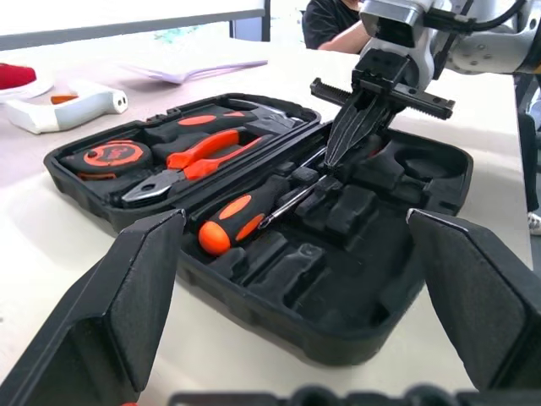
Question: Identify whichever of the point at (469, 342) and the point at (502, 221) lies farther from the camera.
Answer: The point at (502, 221)

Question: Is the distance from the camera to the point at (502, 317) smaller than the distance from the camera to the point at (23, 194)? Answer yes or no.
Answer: Yes

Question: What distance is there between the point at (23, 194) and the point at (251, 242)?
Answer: Roughly 19.4 cm

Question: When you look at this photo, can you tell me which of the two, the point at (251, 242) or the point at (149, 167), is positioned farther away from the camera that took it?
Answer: The point at (149, 167)

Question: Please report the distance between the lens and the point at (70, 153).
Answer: Roughly 27.5 cm

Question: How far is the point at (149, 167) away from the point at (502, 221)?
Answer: Roughly 28.0 cm

